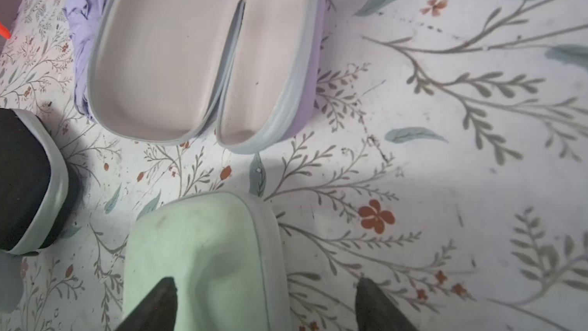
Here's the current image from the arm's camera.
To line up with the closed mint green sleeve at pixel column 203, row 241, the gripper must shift left.
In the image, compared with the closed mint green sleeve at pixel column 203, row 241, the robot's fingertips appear lower.
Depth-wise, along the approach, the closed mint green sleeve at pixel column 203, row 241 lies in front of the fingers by 2.0 centimetres.
